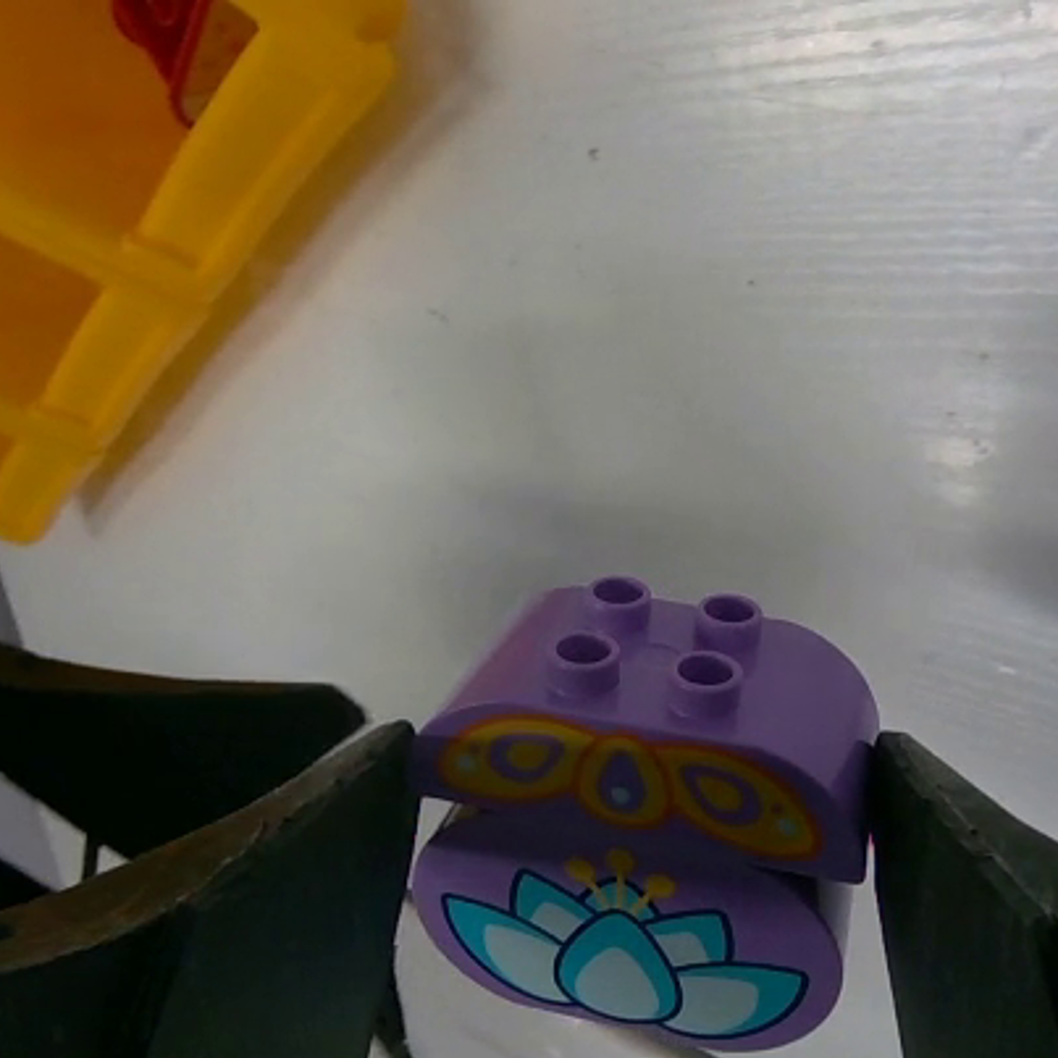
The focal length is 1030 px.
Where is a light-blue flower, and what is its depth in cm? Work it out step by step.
Pixel: (634, 964)
Edges: (444, 907), (801, 997)
Size in pixels = sqrt((801 - 444)^2 + (997 - 907)^2) = 368 px
Physical size: about 5.1 cm
Depth = focal length * physical size / size in pixels = 1030 * 5.1 / 368 = 14.3 cm
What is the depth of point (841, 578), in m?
0.249
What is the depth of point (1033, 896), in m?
0.086
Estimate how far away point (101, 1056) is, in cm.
6.8
